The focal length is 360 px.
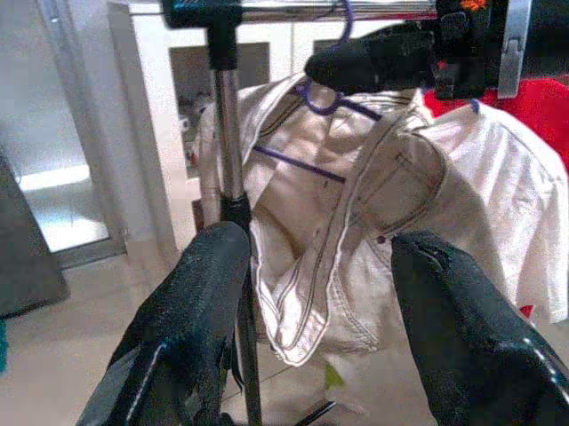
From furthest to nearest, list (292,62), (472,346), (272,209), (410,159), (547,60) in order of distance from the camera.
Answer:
(292,62) → (272,209) → (410,159) → (547,60) → (472,346)

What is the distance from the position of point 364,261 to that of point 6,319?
1153 mm

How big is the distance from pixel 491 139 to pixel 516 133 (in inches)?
0.99

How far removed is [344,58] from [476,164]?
25.0 cm

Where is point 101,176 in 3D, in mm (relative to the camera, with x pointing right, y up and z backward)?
(-583, 117, -1126)

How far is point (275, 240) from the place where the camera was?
17.79 inches

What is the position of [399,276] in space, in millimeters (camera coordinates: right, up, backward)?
(29, -16, -94)

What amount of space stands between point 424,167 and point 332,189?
0.102 m

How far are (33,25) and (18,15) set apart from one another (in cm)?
3.2

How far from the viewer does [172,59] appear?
0.788m

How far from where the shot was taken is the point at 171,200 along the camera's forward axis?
89.4cm

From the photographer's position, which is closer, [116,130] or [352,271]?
[352,271]

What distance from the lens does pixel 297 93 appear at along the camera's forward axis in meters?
0.369

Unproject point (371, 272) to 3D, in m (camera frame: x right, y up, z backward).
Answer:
(0.090, -0.065, -0.393)

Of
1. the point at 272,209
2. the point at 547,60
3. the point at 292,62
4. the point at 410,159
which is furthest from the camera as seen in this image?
the point at 292,62

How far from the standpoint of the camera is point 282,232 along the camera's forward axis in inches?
17.91

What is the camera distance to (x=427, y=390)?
7.9cm

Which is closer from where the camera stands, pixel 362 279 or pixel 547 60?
pixel 547 60

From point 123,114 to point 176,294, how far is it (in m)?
1.105

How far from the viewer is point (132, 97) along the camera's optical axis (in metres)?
0.893

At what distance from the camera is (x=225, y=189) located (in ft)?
1.106

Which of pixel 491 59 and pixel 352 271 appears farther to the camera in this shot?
pixel 352 271

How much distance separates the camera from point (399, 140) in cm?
33.0
